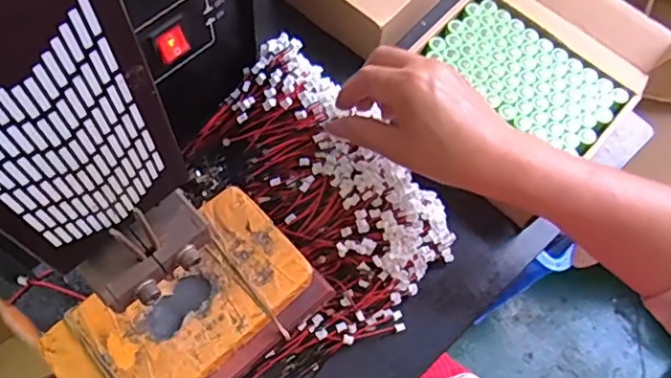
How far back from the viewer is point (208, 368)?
32.6 cm

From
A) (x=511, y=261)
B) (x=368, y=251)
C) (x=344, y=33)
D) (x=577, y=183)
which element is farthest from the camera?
(x=344, y=33)

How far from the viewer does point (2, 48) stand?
135 mm

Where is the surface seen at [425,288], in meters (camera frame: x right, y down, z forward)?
(0.068, 0.077, 0.450)

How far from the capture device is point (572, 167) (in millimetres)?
360

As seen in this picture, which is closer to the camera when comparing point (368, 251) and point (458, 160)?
point (458, 160)

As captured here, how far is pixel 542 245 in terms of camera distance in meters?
0.475

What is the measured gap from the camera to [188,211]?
263mm

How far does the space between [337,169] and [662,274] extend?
21.7 cm

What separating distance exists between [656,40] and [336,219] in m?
0.400

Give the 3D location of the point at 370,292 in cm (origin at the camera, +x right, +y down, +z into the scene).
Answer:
(2.4, 7.6, 42.4)

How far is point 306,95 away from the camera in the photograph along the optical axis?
1.421ft

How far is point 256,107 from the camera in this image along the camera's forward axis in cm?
44.0

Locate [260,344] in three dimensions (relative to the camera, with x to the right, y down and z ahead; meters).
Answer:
(-0.046, 0.095, 0.351)

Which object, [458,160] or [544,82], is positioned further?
[544,82]

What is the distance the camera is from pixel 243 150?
17.45 inches

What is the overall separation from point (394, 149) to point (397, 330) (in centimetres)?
14.2

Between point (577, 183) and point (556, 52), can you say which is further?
point (556, 52)

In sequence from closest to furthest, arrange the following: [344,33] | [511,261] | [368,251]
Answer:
[368,251], [511,261], [344,33]

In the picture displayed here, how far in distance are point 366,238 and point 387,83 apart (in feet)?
0.349

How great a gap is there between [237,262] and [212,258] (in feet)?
0.050

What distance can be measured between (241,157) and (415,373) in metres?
0.206

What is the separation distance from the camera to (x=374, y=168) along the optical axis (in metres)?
0.420
